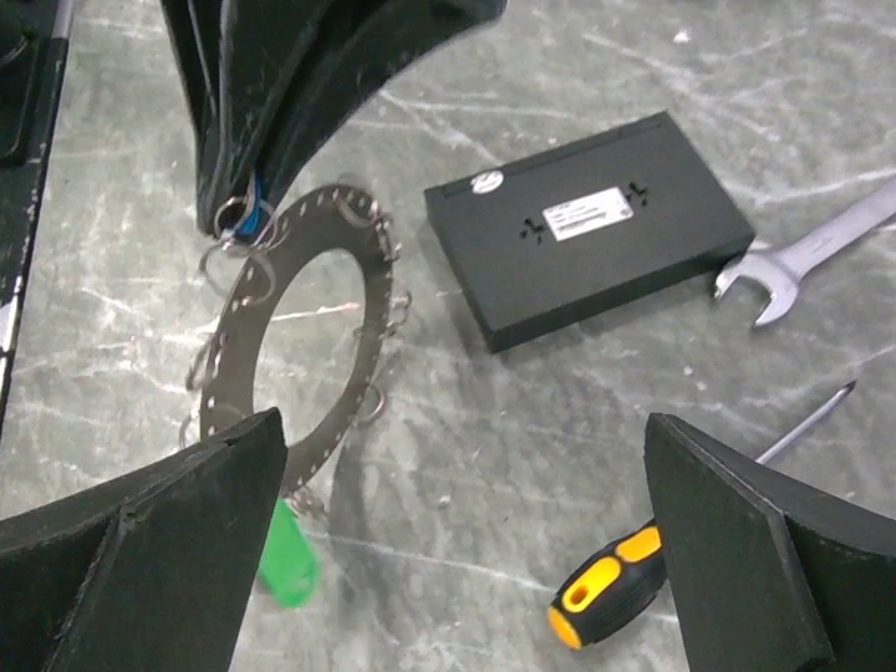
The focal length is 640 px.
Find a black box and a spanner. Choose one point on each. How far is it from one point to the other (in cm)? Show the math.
Black box: at (596, 221), depth ≈ 35.3 cm
Spanner: at (778, 266), depth ≈ 36.0 cm
Offset across the image ≈ 10.7 cm
Depth offset = 36.0 − 35.3 = 0.7 cm
Straight-line distance = √(offset across the image² + depth offset²) = √(10.7² + 0.7²) = 10.7 cm
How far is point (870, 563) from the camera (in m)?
0.062
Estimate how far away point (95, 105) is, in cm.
42.8
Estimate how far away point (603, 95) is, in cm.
42.7
